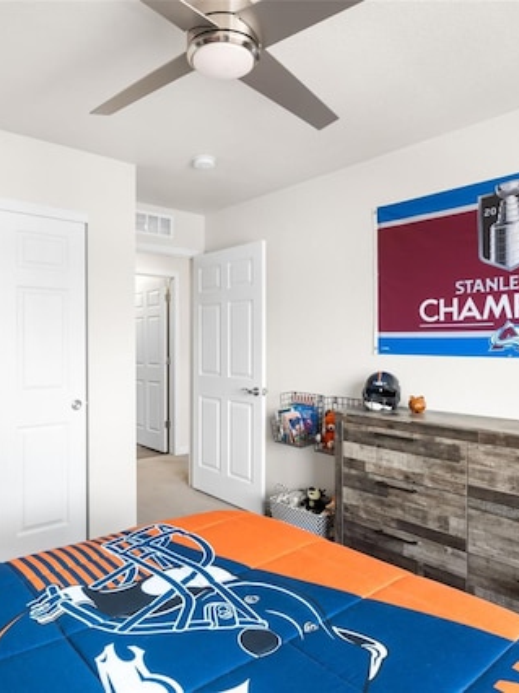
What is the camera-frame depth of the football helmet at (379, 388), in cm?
286.7
